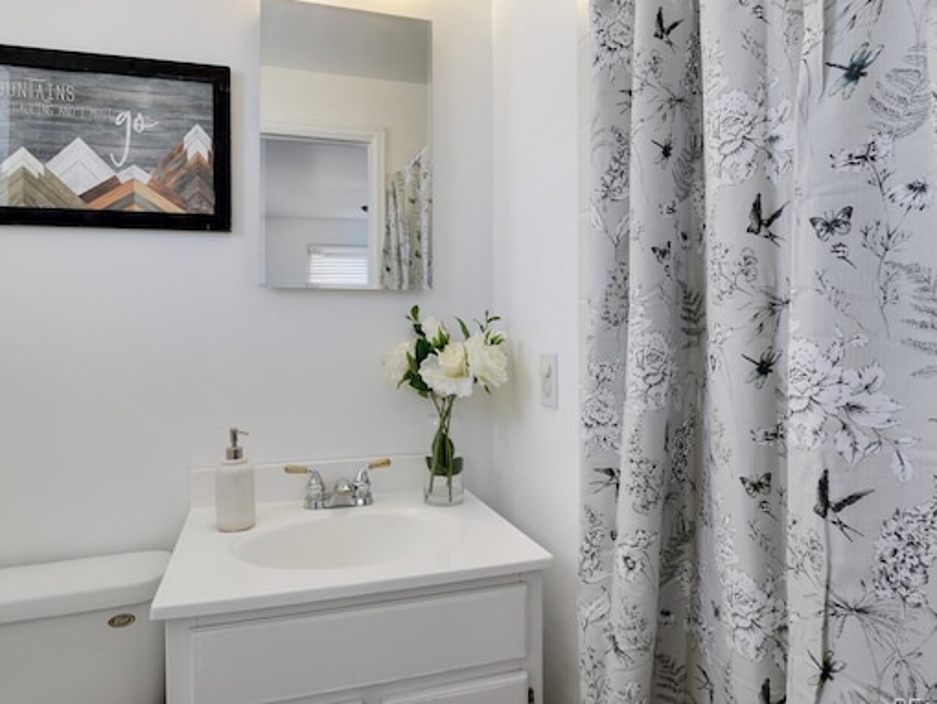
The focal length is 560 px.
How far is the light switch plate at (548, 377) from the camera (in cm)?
121.1
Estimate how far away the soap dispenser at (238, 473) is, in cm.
115.5
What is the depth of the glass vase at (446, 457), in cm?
132.8
